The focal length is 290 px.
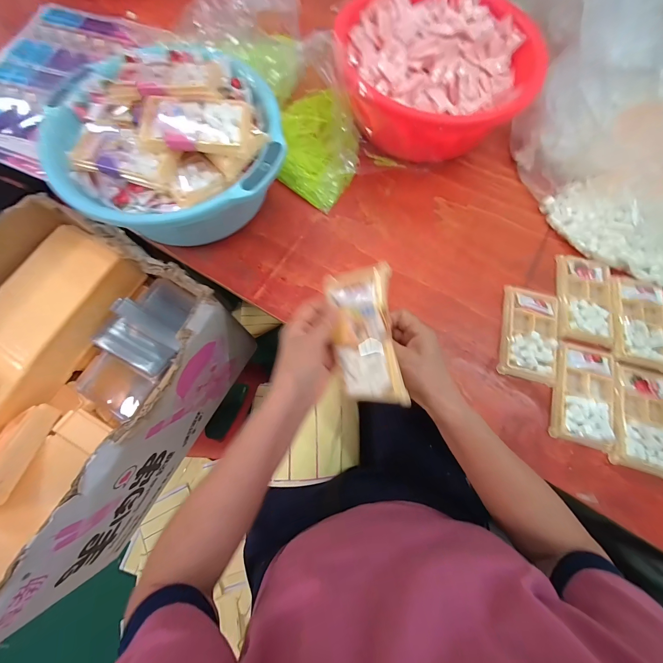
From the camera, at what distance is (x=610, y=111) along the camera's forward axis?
0.421 metres

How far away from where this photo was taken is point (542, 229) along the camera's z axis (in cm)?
48.4

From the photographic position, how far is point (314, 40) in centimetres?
38.1

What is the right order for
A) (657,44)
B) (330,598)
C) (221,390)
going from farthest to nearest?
1. (221,390)
2. (657,44)
3. (330,598)

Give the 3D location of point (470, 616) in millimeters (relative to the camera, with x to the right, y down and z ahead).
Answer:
(98, 200, 203)

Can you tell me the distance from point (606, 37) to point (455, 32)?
203 millimetres

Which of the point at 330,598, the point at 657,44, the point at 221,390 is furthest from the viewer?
the point at 221,390

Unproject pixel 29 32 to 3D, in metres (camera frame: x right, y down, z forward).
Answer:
(-0.579, -0.573, 0.556)

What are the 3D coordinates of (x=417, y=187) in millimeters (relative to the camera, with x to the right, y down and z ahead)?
(150, -252, 507)

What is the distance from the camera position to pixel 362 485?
0.420 meters

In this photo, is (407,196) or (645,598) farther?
(407,196)

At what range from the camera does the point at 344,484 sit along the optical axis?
0.419 metres

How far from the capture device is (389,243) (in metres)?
0.469

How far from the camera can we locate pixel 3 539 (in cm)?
39.9

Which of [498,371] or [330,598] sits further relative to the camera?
[498,371]

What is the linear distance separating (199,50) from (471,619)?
2.314 feet

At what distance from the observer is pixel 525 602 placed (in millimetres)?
210

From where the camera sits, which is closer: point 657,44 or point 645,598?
point 645,598

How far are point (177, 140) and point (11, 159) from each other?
0.378 meters

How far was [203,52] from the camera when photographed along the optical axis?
41.8cm

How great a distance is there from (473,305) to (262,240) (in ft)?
1.137

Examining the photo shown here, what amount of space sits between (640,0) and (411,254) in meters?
0.416

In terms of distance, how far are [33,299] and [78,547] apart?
377 millimetres
